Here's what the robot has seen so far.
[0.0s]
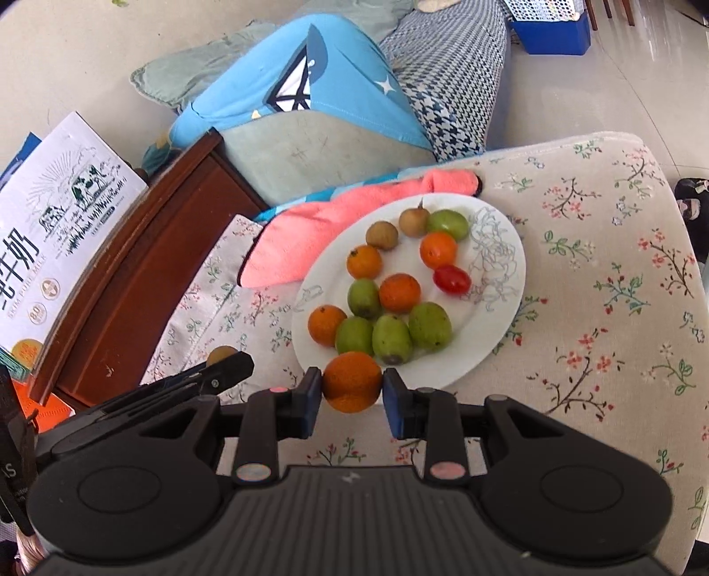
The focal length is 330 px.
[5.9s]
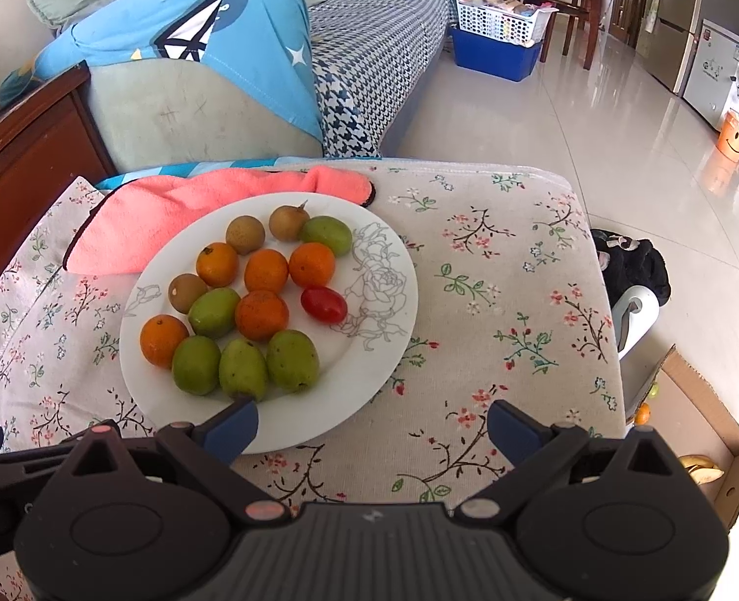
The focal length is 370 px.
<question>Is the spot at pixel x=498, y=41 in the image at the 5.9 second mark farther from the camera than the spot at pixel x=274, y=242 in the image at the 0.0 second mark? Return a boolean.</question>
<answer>True</answer>
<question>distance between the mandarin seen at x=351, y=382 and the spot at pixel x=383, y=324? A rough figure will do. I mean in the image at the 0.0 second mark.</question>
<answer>96 millimeters.</answer>
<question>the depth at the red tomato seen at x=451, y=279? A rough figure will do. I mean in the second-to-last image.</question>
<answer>225 millimeters.</answer>
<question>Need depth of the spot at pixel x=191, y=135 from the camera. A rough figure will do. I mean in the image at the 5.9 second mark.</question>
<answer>365 millimeters.</answer>
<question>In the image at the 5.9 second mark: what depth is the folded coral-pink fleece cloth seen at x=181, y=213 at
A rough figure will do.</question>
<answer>278 millimeters.</answer>
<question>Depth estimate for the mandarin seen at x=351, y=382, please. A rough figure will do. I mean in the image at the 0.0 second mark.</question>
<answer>131 millimeters.</answer>
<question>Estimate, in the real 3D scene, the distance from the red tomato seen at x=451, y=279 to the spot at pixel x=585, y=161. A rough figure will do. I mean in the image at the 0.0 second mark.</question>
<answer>196 millimeters.</answer>
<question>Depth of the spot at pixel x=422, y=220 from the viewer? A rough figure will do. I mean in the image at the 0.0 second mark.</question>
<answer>274 millimeters.</answer>
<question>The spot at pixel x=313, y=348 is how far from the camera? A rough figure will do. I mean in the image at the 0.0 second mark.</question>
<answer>268 millimeters.</answer>
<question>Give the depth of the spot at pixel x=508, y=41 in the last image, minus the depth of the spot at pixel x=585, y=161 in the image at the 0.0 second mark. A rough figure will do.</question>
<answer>943 millimeters.</answer>
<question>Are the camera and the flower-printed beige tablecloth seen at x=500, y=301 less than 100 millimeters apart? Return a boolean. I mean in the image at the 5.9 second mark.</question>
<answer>False</answer>
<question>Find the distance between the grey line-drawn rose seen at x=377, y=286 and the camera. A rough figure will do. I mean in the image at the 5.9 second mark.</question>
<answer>228 millimeters.</answer>
